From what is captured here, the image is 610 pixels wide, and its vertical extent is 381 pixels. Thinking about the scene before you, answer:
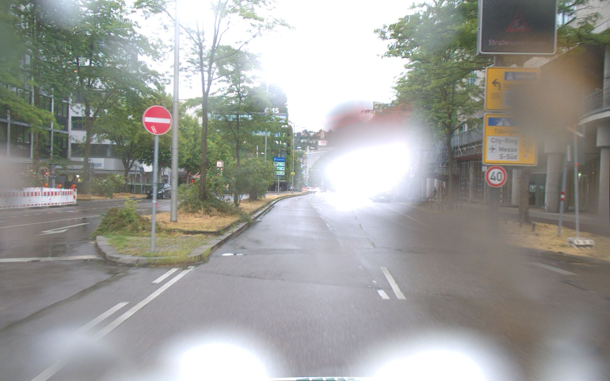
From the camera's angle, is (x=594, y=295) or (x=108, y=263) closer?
(x=594, y=295)

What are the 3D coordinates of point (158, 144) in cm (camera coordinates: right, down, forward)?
(-1640, -443, 5560)

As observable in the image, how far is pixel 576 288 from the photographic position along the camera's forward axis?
27.1 ft

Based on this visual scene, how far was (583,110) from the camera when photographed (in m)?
27.4

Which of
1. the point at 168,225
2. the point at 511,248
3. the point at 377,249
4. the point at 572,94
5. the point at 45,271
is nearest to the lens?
the point at 45,271

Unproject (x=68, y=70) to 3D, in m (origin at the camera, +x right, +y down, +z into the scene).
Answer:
(-17.27, -7.94, 36.65)

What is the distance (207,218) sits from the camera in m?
20.4

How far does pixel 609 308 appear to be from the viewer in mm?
6837

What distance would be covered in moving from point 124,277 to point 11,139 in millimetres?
41674

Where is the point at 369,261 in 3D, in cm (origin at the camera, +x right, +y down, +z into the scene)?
(126, 151, 1094)

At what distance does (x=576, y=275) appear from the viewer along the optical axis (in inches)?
367

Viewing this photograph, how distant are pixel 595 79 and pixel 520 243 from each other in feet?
84.6

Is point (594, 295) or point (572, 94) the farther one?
point (572, 94)

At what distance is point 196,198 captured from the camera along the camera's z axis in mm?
21851

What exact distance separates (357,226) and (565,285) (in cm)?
1292

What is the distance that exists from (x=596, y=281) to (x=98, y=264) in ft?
30.8

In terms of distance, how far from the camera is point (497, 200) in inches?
1848

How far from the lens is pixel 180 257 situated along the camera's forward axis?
408 inches

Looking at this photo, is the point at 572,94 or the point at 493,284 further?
the point at 572,94

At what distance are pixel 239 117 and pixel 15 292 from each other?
2440 cm

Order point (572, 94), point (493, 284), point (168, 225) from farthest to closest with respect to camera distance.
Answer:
point (572, 94) → point (168, 225) → point (493, 284)

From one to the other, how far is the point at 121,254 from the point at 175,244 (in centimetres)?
214

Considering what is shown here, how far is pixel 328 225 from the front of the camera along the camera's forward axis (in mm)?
21797
